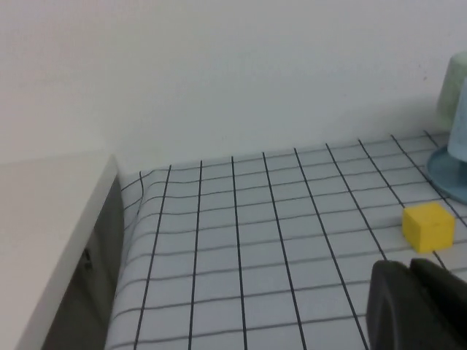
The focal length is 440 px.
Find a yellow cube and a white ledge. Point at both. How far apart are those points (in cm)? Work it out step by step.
Yellow cube: pixel (428, 227), depth ≈ 47.8 cm
White ledge: pixel (44, 219), depth ≈ 59.7 cm
Difference across the image ≈ 46.1 cm
Depth difference = 59.7 - 47.8 = 11.9 cm
Total distance = √(difference across the image² + depth difference²) = √(46.1² + 11.9²) = 47.6 cm
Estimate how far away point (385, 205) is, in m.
0.581
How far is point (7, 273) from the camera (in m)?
0.501
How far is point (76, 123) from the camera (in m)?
0.717
